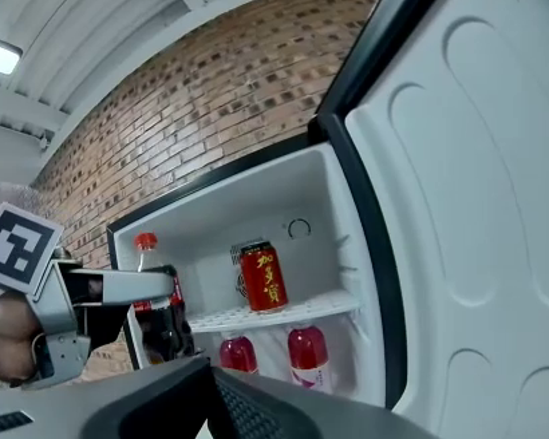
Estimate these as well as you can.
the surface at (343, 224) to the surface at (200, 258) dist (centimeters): 35.1
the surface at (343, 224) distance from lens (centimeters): 26.1
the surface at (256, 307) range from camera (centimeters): 30.2
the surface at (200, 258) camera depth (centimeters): 46.9
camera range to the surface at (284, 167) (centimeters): 27.0
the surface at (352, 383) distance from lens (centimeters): 33.6
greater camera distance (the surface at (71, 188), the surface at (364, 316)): surface at (71, 188)
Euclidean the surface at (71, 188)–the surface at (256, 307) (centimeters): 146.6
